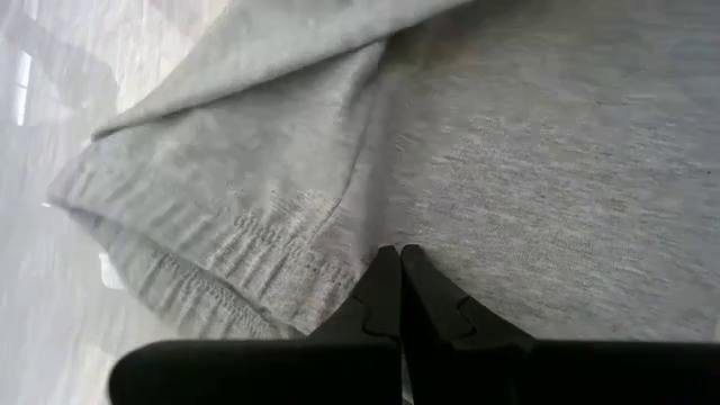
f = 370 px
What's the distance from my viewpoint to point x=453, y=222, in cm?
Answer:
9.8cm
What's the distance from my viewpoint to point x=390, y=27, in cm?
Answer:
10.9cm
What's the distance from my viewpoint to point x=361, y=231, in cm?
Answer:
10.4cm
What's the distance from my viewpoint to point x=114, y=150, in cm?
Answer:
12.0cm
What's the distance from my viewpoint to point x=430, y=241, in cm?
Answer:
10.0cm
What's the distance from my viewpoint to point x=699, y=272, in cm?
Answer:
8.3cm
